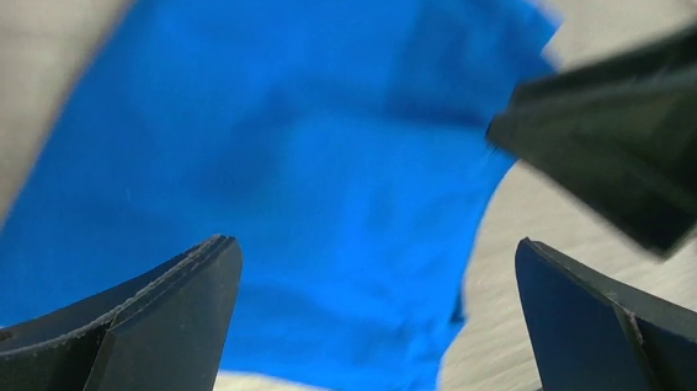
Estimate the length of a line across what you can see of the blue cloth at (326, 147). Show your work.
True size: about 21.6 cm
Edges: (90, 66), (486, 202)
Apparent size = sqrt((486 - 90)^2 + (202 - 66)^2) = 419 px
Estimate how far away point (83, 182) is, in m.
0.176
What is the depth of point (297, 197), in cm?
21.7
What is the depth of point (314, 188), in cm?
22.1
